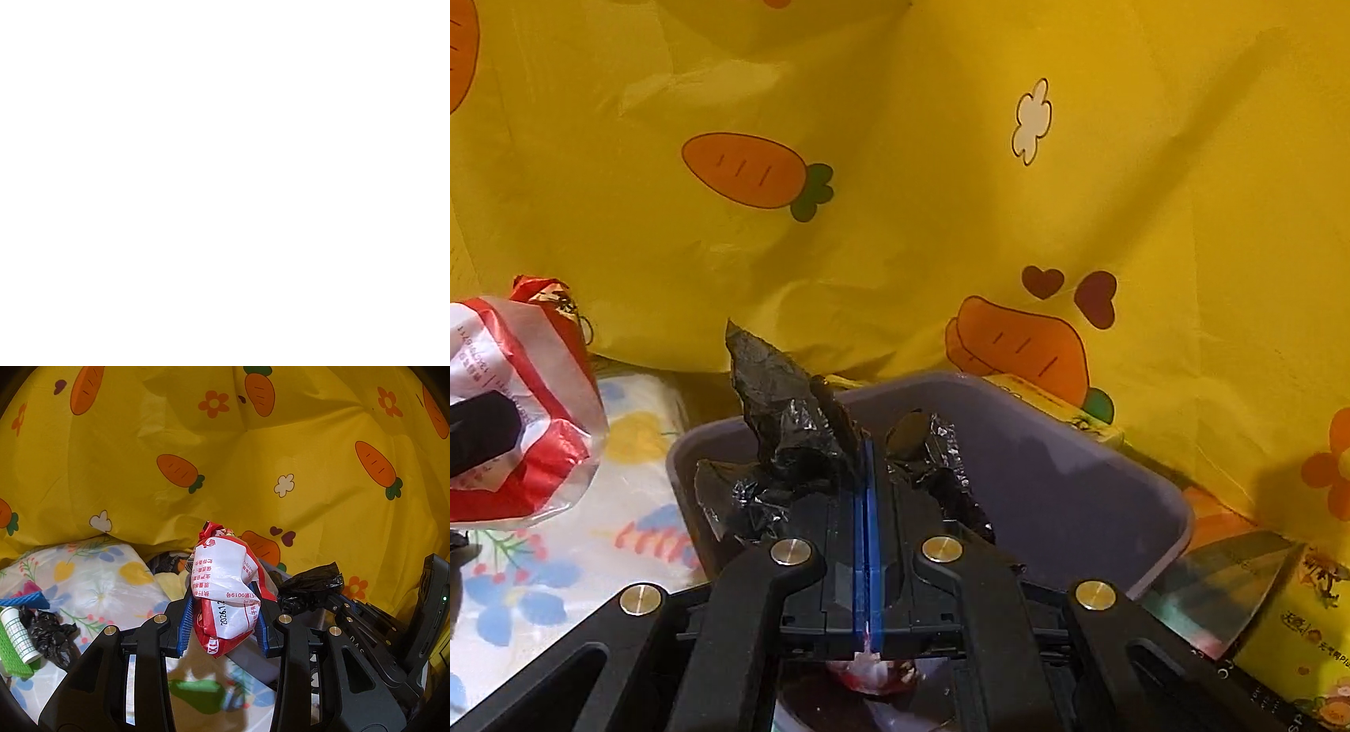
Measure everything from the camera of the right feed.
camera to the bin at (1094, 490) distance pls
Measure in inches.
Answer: Close to 11.2 in.
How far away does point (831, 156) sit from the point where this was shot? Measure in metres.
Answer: Somewhere near 0.489 m.
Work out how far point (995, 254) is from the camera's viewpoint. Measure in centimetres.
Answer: I'd say 41.5 cm.
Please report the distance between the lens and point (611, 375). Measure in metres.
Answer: Looks like 0.456 m.
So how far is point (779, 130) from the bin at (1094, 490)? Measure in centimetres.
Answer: That's roughly 43.8 cm.
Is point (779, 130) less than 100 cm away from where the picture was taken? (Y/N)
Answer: Y.
